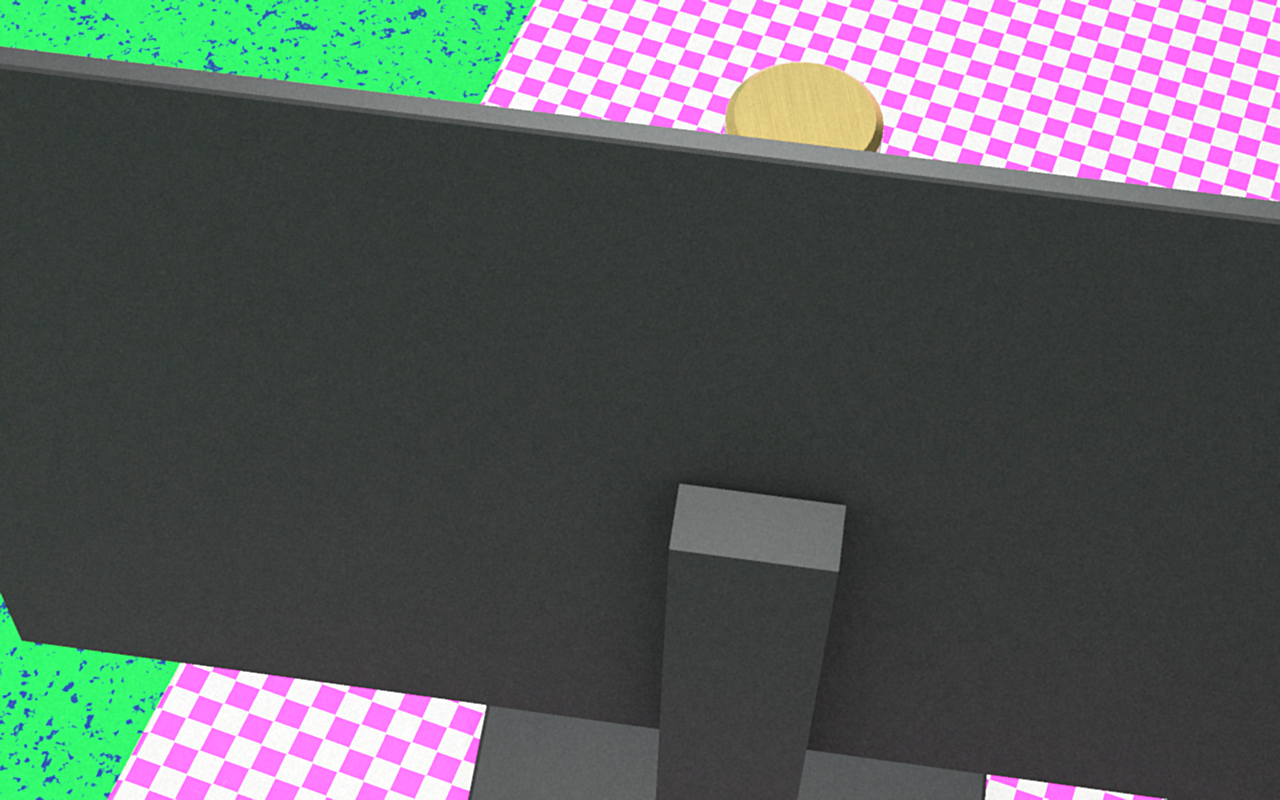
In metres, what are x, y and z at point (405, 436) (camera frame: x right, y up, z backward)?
(-0.077, -0.012, -0.764)

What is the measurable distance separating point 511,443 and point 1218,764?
0.313m

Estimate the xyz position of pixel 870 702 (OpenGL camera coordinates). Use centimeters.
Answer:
(8.7, -11.5, -87.5)

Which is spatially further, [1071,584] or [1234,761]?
[1234,761]

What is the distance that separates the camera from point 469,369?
72.5 cm

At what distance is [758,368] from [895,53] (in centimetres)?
57.5

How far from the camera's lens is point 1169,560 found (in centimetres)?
75.9

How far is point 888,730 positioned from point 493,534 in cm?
18.7

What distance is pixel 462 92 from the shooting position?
2.440 meters

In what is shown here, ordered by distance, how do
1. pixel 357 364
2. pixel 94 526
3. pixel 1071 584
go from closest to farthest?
pixel 357 364 < pixel 1071 584 < pixel 94 526

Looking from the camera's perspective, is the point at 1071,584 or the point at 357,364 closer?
the point at 357,364

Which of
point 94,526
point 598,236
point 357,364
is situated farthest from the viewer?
point 94,526

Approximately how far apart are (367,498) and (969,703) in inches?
9.45

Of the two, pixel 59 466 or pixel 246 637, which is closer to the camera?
pixel 59 466

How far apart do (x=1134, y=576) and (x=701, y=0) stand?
57.5 cm

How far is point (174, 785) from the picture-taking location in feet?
3.281

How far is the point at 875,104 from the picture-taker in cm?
107.7

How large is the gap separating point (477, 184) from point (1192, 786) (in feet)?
1.366

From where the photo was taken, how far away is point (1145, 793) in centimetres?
90.6

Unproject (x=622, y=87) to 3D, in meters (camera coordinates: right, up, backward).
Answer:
(-0.009, 0.165, -1.223)

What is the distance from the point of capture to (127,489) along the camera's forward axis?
0.821 meters

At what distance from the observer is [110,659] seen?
2.067 m

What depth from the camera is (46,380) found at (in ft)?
2.516
